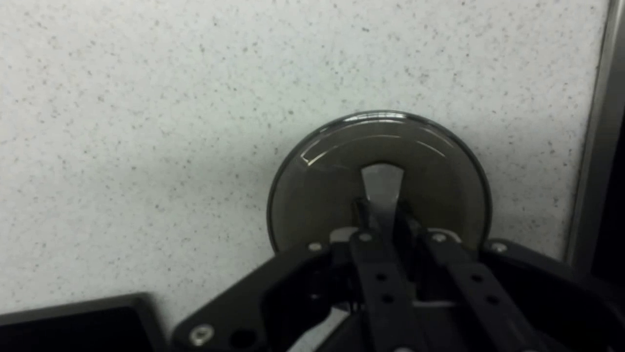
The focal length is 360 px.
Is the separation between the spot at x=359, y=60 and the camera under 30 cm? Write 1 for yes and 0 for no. 1
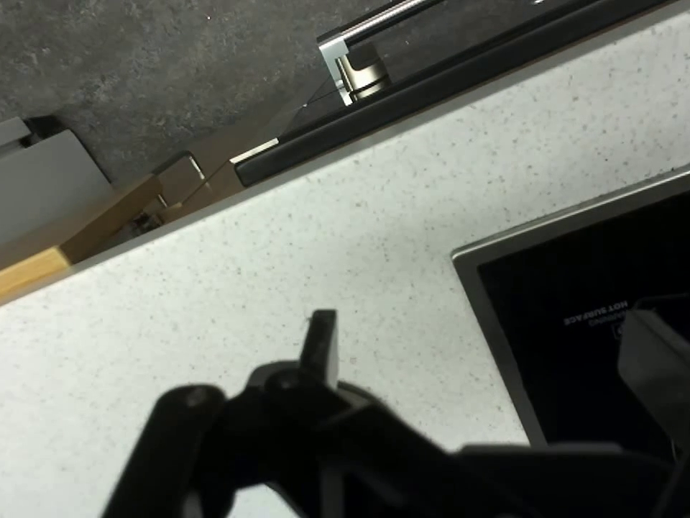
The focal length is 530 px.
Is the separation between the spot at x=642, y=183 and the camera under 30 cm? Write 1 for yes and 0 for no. 1
